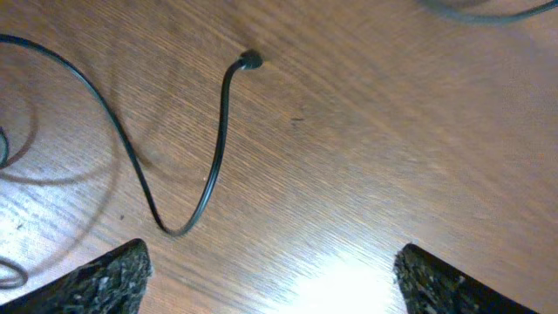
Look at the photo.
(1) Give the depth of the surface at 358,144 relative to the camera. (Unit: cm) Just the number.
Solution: 19.1
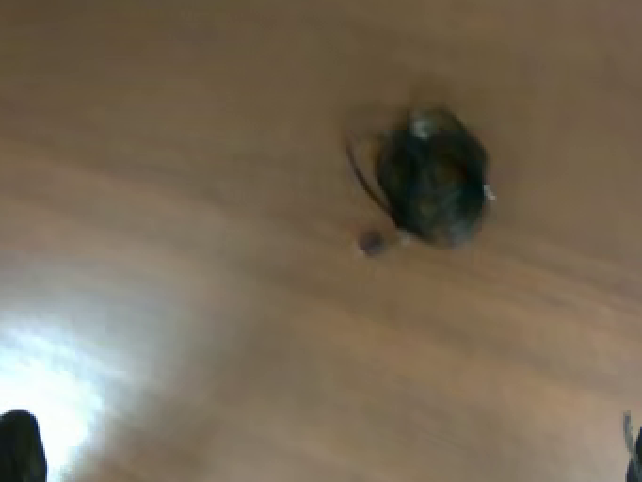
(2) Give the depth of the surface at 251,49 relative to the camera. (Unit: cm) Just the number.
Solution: 51.5
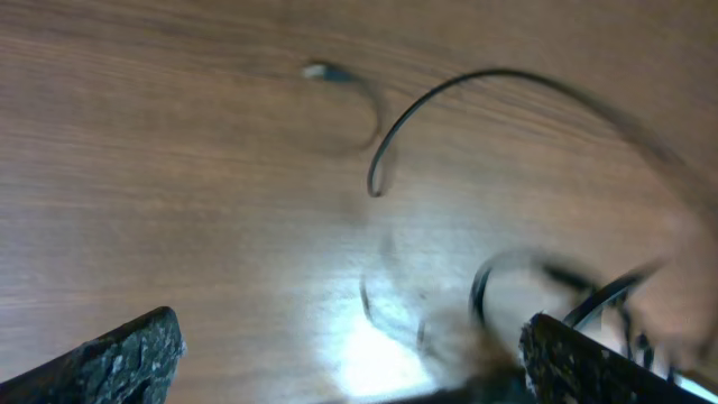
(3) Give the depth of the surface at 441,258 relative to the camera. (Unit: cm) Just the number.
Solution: 37.1
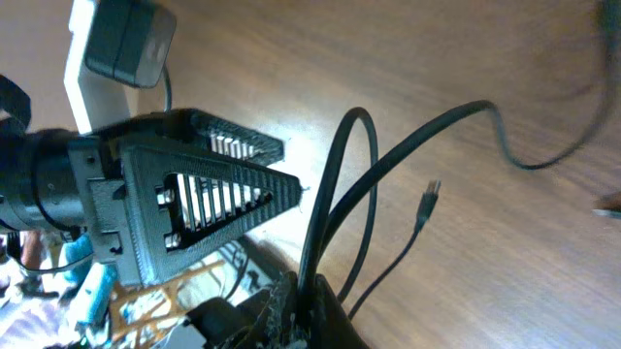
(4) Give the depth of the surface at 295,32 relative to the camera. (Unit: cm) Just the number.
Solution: 42.1
